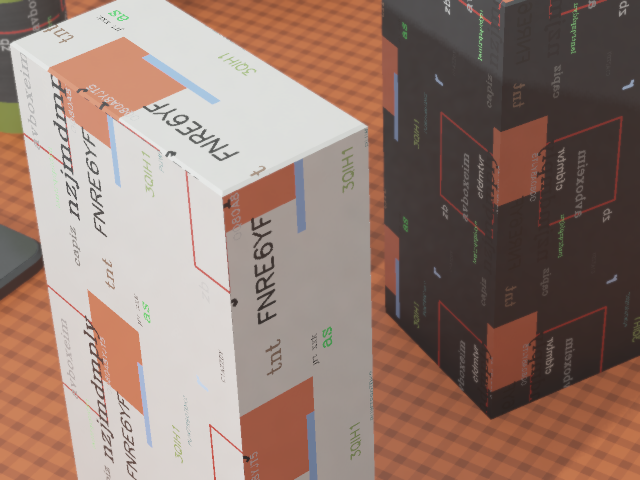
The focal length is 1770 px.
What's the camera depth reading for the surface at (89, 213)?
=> 17.5 inches
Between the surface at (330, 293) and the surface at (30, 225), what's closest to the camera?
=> The surface at (330, 293)
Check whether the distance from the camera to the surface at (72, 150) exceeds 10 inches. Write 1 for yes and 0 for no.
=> 1
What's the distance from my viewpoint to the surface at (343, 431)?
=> 17.8 inches
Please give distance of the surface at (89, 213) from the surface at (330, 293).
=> 2.6 inches
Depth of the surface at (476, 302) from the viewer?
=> 22.2 inches
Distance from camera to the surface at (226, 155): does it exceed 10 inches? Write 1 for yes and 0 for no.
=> 1
